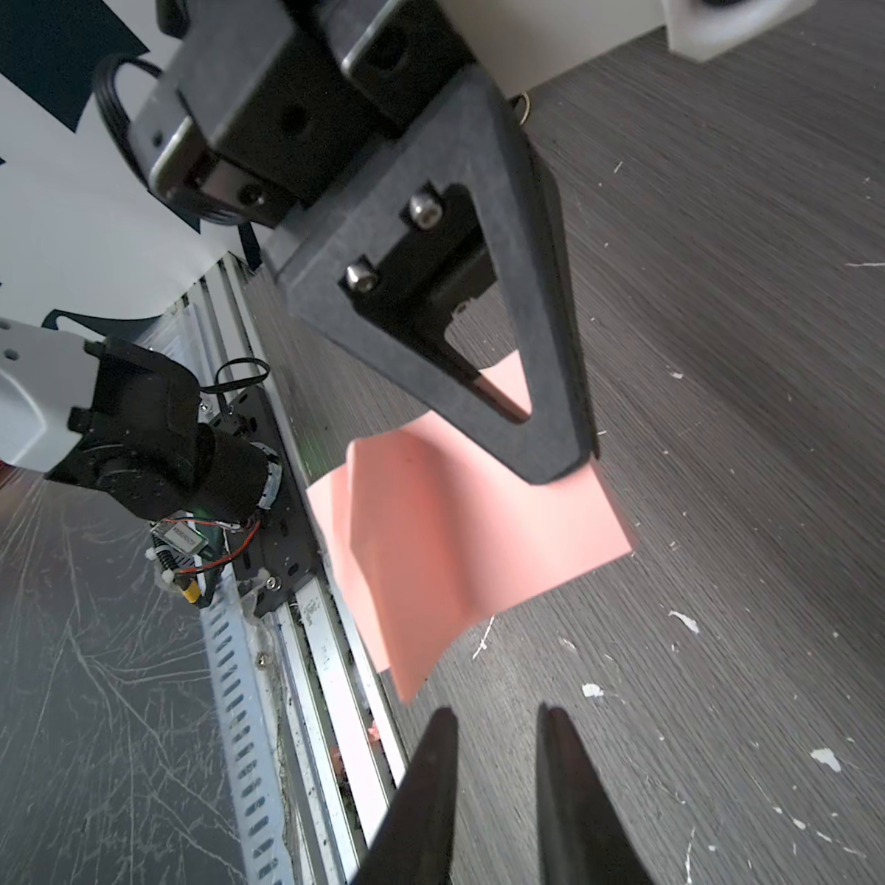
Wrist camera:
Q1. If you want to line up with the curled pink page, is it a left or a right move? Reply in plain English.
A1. Relative to the gripper, the curled pink page is on the left.

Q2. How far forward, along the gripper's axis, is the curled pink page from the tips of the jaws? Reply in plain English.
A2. Looking down the gripper's axis, the fingertips are behind the curled pink page by 4.0 cm.

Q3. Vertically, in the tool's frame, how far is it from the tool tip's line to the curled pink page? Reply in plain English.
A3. In the gripper frame, the vertical correction needed to align with the curled pink page is 1.2 cm up.

